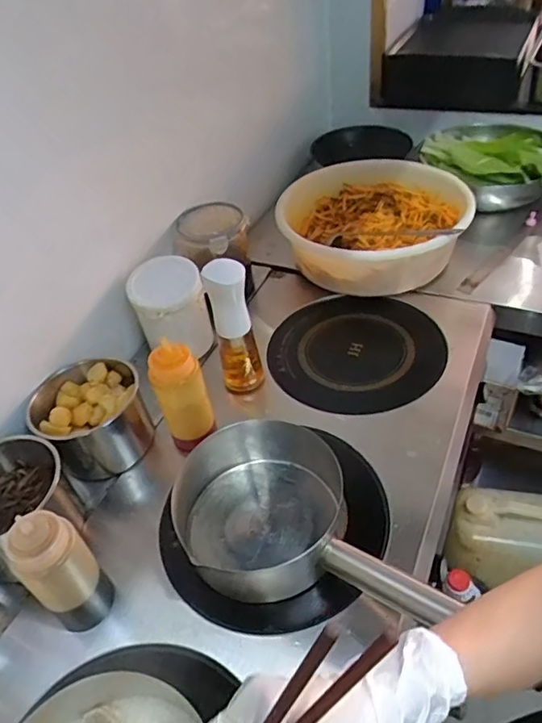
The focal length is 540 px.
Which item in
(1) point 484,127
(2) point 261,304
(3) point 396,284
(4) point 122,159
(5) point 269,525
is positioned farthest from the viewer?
(4) point 122,159

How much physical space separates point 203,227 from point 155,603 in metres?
0.703

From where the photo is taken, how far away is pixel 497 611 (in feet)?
1.240

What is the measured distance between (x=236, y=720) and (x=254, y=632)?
0.990 feet

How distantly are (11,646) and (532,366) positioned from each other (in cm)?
95.3

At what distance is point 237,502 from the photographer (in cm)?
72.9

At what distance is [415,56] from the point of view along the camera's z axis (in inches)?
50.34

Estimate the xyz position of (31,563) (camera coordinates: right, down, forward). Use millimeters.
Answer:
(-237, 199, 533)

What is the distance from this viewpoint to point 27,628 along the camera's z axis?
0.736 m

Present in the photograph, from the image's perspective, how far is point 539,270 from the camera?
1019mm

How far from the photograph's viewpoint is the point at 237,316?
2.586 feet

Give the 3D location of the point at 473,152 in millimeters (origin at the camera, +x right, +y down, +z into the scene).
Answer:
(428, -439, 1140)

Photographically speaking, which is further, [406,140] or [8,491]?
[406,140]

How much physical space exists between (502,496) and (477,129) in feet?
2.858

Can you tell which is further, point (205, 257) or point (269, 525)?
point (205, 257)

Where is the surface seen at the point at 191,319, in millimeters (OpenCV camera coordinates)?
(-134, -72, 915)

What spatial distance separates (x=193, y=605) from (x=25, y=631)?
0.269 m

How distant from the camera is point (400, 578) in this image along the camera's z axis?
53.6 cm

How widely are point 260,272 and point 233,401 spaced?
1.135 ft

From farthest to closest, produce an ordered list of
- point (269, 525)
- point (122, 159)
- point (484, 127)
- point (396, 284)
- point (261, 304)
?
point (122, 159) → point (484, 127) → point (261, 304) → point (396, 284) → point (269, 525)

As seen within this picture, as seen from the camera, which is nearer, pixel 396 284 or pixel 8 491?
pixel 8 491

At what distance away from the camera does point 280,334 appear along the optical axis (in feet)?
3.290

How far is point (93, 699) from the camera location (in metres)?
0.564
